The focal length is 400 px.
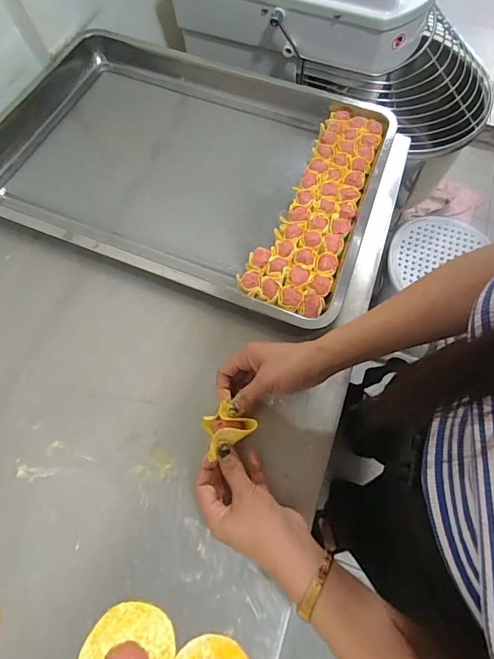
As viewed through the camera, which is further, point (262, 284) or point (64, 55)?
point (64, 55)

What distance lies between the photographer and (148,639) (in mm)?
465

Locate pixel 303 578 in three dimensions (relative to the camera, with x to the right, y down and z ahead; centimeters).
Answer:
(5.0, 18.9, 37.5)

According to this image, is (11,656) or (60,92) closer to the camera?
(11,656)

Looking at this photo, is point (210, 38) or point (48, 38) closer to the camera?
point (48, 38)

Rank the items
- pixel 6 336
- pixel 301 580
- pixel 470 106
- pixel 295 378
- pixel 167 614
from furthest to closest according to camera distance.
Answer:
pixel 470 106 → pixel 6 336 → pixel 167 614 → pixel 295 378 → pixel 301 580

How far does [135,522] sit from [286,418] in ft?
0.623

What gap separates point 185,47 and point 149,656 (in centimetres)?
100.6

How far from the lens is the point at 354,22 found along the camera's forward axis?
59.9 centimetres

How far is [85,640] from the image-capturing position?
468mm

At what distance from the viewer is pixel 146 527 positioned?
0.490m

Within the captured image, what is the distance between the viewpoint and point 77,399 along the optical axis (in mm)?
528

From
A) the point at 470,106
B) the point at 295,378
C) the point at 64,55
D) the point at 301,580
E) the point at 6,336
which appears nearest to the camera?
the point at 301,580

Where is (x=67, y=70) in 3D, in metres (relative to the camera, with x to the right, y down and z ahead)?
(-0.326, -0.474, 0.666)

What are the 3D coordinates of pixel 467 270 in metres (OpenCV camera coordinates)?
(0.213, -0.060, 0.360)

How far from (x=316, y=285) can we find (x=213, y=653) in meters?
0.370

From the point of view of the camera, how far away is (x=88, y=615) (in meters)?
0.476

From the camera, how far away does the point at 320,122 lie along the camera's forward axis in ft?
1.934

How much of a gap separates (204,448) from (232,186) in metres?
0.383

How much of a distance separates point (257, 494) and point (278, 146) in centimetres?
50.2

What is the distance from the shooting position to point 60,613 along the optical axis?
1.574 feet

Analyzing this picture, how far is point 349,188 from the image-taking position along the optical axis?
1.776 ft

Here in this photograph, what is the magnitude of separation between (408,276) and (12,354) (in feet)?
2.502
